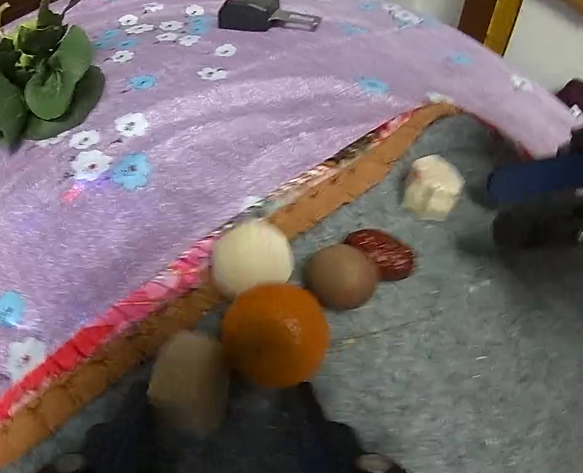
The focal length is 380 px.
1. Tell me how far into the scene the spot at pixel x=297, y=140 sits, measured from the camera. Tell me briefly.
Roughly 20.0 cm from the viewpoint.
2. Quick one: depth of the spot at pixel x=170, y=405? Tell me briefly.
Approximately 9.9 cm.
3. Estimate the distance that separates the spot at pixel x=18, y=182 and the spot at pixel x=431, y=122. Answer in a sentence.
I get 23.9 cm.
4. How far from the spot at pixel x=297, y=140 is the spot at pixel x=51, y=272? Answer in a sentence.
The distance is about 14.0 cm.
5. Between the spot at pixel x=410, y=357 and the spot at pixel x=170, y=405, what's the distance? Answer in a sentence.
The distance is about 9.0 cm.
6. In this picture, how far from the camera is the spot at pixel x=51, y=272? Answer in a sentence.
The camera is 14.5 cm from the spot at pixel x=51, y=272.
